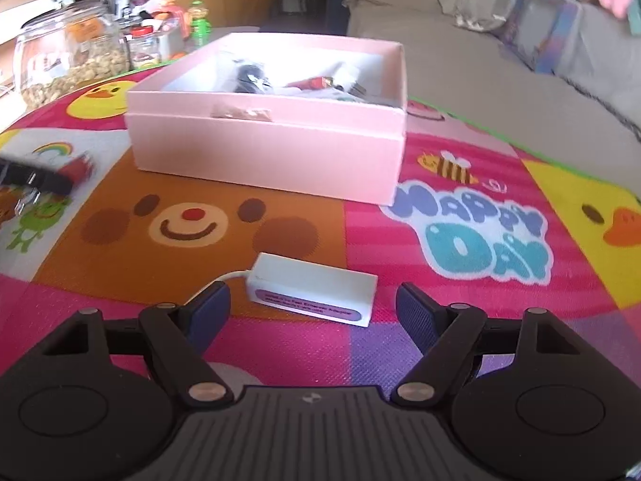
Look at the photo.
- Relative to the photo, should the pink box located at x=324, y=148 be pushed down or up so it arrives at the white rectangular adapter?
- Down
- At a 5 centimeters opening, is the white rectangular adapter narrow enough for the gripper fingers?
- Yes
